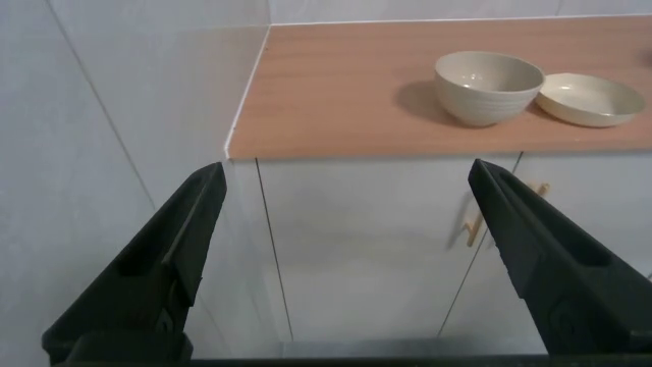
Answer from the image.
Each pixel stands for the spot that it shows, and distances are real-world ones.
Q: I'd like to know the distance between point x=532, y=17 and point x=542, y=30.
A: 68 millimeters
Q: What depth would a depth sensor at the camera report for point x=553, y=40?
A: 734 millimeters
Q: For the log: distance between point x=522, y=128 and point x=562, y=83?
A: 154 millimeters
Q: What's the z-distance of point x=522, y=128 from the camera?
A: 460 millimeters
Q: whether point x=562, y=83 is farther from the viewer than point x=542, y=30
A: Nope
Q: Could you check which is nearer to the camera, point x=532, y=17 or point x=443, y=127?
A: Point x=443, y=127
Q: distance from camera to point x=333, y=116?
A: 509 millimeters
